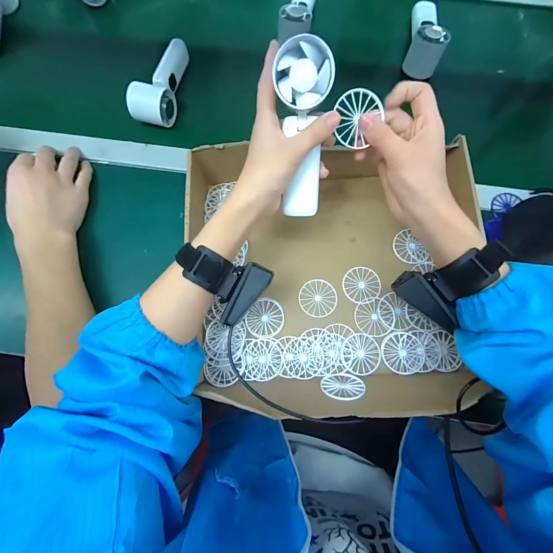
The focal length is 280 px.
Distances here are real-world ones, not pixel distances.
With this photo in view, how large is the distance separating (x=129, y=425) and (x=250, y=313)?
7.51 inches

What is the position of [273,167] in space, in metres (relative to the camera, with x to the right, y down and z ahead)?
(-0.002, -0.101, 0.263)

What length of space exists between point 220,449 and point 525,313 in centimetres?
36.2

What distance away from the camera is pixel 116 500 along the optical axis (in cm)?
19.2

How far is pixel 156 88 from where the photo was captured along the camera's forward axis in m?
0.434

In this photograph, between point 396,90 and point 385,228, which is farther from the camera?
point 385,228

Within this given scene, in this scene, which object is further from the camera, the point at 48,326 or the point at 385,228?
the point at 385,228

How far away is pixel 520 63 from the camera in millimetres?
716

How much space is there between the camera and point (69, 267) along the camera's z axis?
0.361 m

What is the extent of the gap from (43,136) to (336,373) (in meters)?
0.562

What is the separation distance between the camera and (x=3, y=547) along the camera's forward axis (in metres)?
0.180

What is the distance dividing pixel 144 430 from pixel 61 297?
0.214 m

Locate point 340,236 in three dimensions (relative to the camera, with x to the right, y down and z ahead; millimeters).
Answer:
(94, -58, 418)

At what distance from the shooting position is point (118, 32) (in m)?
0.590

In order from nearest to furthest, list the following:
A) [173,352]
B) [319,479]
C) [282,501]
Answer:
[173,352], [282,501], [319,479]

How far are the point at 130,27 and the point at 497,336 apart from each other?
2.736ft

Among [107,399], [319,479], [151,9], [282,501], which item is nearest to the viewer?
[107,399]

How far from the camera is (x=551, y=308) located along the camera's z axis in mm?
228

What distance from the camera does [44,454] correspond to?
0.657ft

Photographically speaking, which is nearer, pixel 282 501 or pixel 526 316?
pixel 526 316

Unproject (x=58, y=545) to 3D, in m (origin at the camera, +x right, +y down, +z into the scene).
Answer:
(-0.134, 0.165, 0.174)

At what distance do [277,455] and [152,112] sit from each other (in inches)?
20.65

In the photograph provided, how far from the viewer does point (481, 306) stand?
0.840 feet
